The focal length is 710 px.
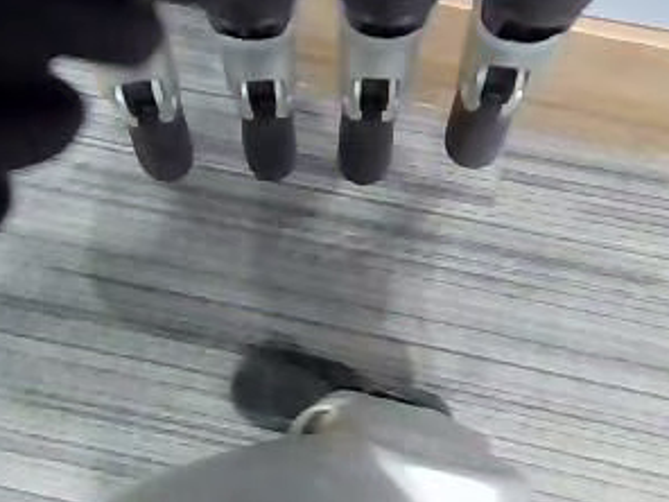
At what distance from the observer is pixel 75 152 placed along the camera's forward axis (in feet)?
1.93

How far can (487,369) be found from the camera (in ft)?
1.90

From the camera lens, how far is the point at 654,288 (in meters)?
0.58

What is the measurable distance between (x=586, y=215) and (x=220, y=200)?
29.3 cm

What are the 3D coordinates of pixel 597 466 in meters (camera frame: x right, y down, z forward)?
(0.200, 0.165, 0.571)

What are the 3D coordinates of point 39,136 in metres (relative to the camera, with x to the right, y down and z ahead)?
(-0.038, -0.015, 0.090)

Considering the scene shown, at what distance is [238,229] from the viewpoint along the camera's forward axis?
0.59 meters

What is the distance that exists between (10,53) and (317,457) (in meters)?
0.19

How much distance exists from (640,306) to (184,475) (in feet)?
1.53

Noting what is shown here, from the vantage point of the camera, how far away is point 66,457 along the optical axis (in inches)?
22.62

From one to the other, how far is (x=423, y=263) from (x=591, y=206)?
138 mm

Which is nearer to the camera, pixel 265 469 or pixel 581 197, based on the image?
pixel 265 469

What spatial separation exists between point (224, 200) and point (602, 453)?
355 mm

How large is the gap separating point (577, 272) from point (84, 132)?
1.372ft

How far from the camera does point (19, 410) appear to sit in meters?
0.58

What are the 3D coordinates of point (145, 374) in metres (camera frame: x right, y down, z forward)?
(-0.154, 0.101, 0.579)

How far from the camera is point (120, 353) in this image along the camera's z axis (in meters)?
0.58

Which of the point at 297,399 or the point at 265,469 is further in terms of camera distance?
the point at 297,399

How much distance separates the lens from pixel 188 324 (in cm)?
58.1

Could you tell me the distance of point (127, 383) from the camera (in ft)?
1.90

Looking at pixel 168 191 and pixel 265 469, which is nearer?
pixel 265 469
